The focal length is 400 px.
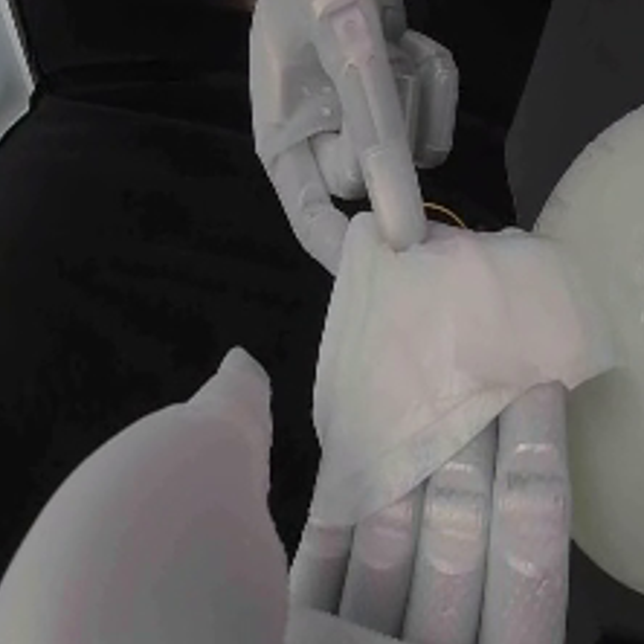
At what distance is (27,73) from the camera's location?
3.932 feet

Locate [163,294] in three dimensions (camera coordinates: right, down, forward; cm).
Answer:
(-33.8, -5.6, 80.8)

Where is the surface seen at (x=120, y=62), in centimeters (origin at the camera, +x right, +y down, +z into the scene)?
(-65.9, -76.4, 118.4)

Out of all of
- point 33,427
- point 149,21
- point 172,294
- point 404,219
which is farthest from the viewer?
point 149,21

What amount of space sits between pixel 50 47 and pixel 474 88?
1437 millimetres

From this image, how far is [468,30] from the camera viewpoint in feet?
2.993

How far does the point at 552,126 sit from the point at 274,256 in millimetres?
587

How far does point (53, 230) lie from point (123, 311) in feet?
1.183

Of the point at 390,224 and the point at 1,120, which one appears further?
the point at 1,120

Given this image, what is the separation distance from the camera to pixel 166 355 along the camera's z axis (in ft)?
2.418

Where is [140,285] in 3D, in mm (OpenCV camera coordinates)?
(-398, -76, 818)

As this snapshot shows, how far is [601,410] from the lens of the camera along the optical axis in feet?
0.373

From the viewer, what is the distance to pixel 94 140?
43.08 inches

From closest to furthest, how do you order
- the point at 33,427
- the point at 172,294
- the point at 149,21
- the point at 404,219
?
1. the point at 404,219
2. the point at 33,427
3. the point at 172,294
4. the point at 149,21

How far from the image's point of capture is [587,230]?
0.410 ft

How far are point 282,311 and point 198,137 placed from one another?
1.884 ft

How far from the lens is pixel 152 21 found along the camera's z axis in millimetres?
1070

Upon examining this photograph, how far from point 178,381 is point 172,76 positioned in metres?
0.929

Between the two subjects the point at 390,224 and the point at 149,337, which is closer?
the point at 390,224

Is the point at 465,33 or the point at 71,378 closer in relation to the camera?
the point at 71,378

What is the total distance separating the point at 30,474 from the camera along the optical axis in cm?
58.6

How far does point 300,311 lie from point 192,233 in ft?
1.029

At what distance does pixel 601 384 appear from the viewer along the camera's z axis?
11.3cm
